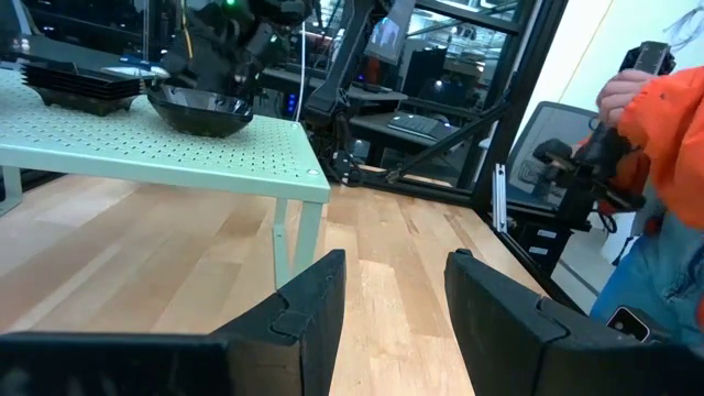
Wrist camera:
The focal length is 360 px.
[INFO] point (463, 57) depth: 2.350 m.
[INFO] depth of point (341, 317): 0.097 m.
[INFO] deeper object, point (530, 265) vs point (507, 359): Point (530, 265).
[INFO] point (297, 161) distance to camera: 0.294 m.
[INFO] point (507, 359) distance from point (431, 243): 0.509 m.
